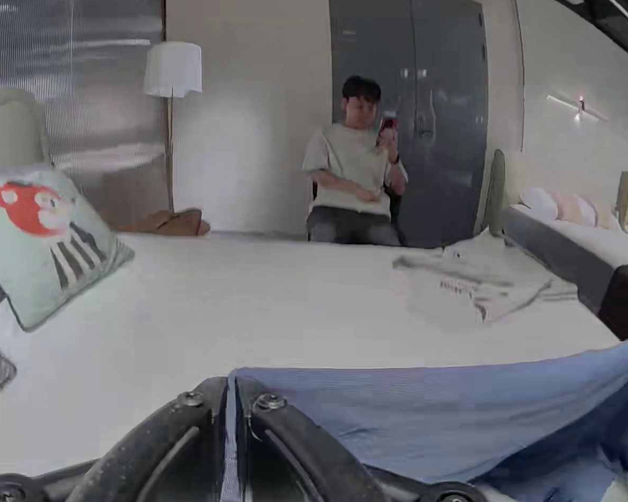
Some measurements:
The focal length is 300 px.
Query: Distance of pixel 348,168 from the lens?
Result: 1.45m.
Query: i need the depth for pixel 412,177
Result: 2.50m.
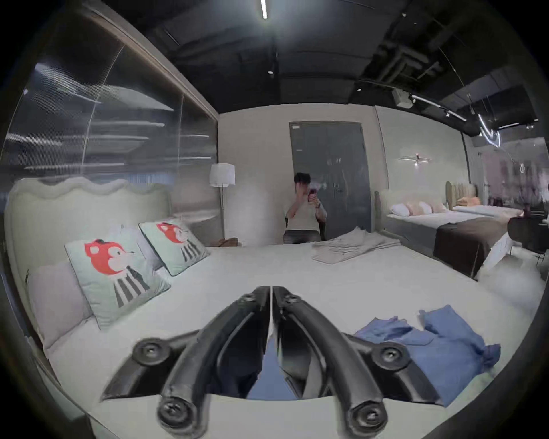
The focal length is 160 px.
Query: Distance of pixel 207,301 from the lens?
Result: 0.54m.
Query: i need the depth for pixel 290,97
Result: 2.44m.
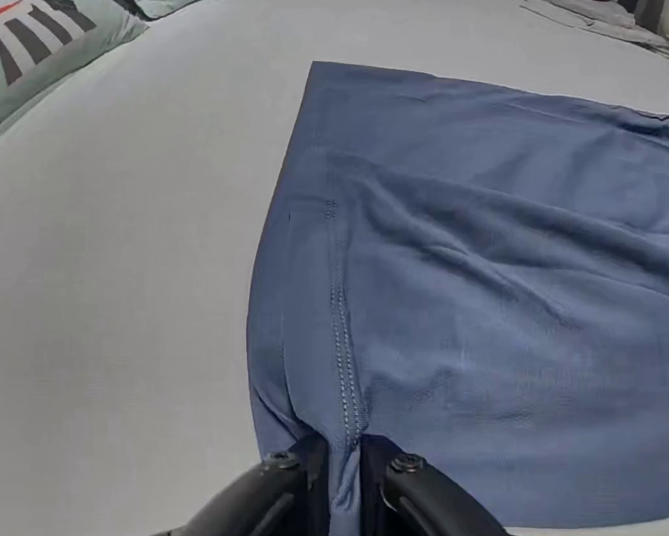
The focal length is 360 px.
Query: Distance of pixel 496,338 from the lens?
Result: 0.16m.
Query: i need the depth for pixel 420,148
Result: 0.24m.
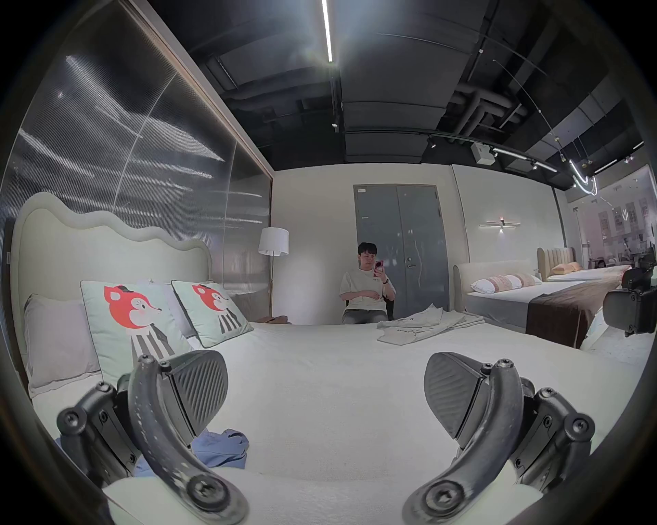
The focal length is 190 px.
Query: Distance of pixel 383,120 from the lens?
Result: 1.99m.
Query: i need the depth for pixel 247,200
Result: 2.32m.
